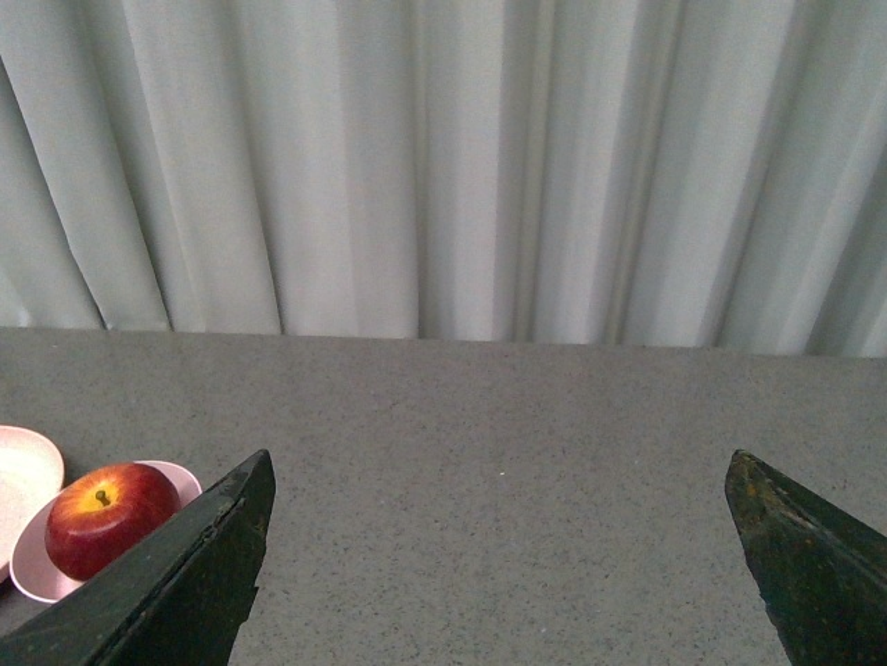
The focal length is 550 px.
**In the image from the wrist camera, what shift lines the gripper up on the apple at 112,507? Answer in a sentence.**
Move 22.5 cm to the left and 20.4 cm down.

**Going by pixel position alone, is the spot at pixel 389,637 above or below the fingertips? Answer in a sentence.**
The spot at pixel 389,637 appears below the fingertips in the photo.

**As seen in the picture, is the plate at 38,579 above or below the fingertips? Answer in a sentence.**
In the picture, the plate at 38,579 is below the fingertips.

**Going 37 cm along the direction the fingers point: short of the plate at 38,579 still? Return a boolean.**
false

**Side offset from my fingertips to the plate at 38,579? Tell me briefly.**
Estimate: 28.8 cm to the left.

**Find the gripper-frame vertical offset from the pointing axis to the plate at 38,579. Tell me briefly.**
26.2 cm down relative to the gripper axis.

